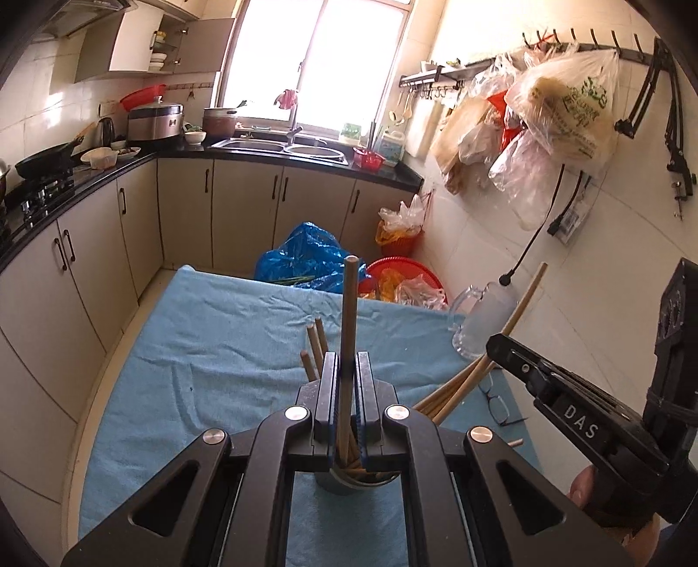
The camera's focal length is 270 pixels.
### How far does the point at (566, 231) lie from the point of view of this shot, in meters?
0.464 meters

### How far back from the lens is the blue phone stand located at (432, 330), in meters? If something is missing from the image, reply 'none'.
none

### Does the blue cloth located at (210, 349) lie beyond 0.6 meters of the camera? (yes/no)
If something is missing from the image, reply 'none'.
no

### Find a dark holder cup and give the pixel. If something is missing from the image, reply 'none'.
(345, 482)

